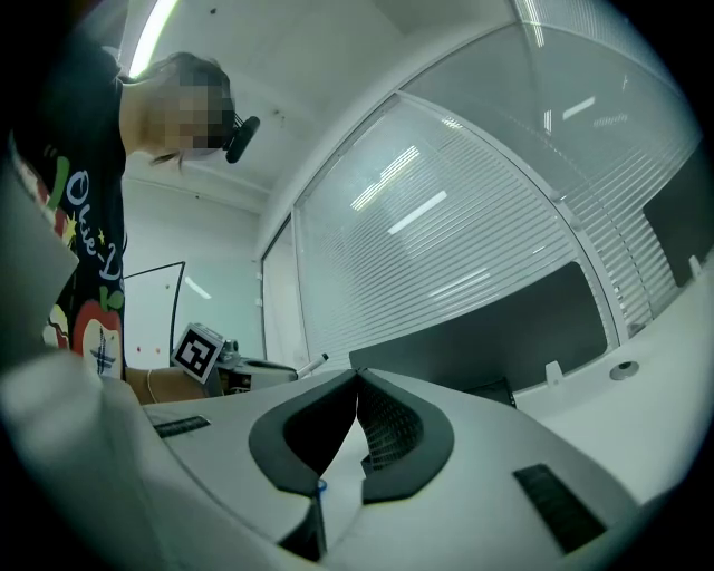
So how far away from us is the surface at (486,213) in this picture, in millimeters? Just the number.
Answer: 417
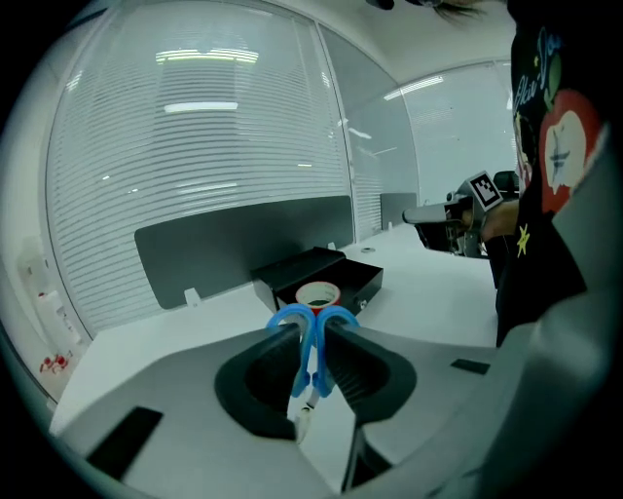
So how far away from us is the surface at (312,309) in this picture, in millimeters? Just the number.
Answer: 245
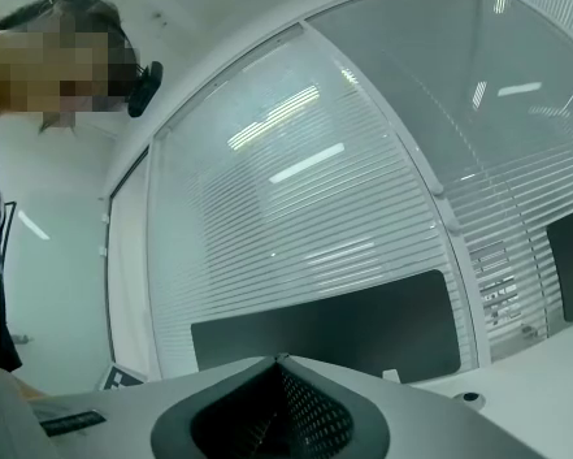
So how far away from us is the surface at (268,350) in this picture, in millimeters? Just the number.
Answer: 470
